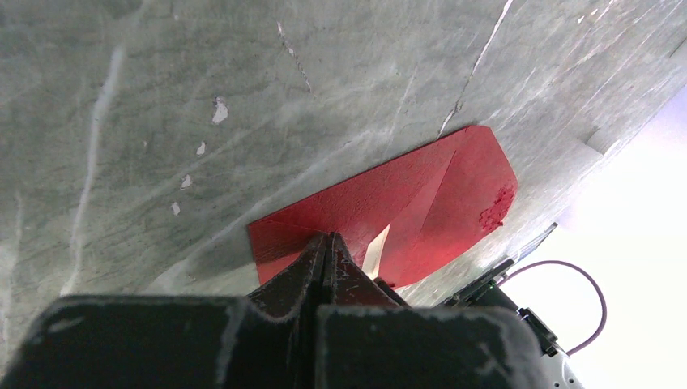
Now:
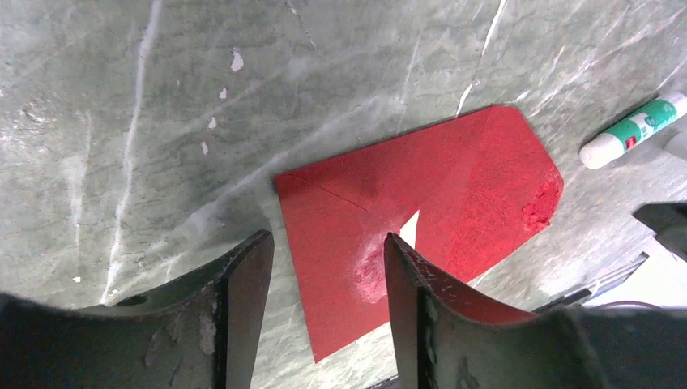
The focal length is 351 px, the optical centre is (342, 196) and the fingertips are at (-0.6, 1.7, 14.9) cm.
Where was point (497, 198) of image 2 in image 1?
[460, 206]
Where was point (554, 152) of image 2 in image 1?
[510, 158]
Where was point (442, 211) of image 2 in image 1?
[409, 224]
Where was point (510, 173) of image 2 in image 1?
[474, 183]
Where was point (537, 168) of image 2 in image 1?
[497, 176]
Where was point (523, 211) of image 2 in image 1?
[481, 216]
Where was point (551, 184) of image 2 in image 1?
[508, 190]
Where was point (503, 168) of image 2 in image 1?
[468, 179]
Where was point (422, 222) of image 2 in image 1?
[390, 236]
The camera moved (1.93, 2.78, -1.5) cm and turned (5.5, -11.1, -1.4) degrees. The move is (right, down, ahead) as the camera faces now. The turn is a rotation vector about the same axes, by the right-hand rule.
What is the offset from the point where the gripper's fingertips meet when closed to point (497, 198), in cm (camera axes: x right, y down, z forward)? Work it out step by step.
Same point in image 1: (460, 206)
Lens distortion: small
Without the rotation = (460, 206) rotated by (-5.5, 11.1, 1.4) degrees = (543, 247)
Disparity in y = 247 − 198 = 49 px
Pixels from centre = 247 − 196 = 51 px
Depth = (focal length × move down − pixels from centre × move ahead) / disparity = (351 × 2.78 − 51 × (-1.5)) / 49 = (975.78 − (-76.5)) / 49 = 1052.28 / 49 = 21.5 cm
Right of the camera = (x − centre x) × depth / focal length = (497 − 342) × 21.5 / 351 = 9.5 cm
Down from the camera = (y − centre y) × depth / focal length = (198 − 196) × 21.5 / 351 = 0.1 cm
Offset = (right, down, depth) − fingertips = (9.5, 0.1, 21.5) − (-0.6, 1.7, 14.9) = (10.1, -1.6, 6.6) cm
Between the fingers? no
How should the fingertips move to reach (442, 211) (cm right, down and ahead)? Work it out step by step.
Same point in image 1: (409, 224)
Lens distortion: small
Without the rotation = (409, 224) rotated by (-5.5, 11.1, 1.4) degrees = (483, 264)
Disparity in y = 264 − 211 = 53 px
Pixels from centre = 264 − 196 = 68 px
Depth = (focal length × move down − pixels from centre × move ahead) / disparity = (351 × 2.78 − 68 × (-1.5)) / 53 = (975.78 − (-102)) / 53 = 1077.78 / 53 = 20.3 cm
Right of the camera = (x − centre x) × depth / focal length = (442 − 342) × 20.3 / 351 = 5.8 cm
Down from the camera = (y − centre y) × depth / focal length = (211 − 196) × 20.3 / 351 = 0.9 cm
Offset = (right, down, depth) − fingertips = (5.8, 0.9, 20.3) − (-0.6, 1.7, 14.9) = (6.4, -0.8, 5.4) cm
Between the fingers? no
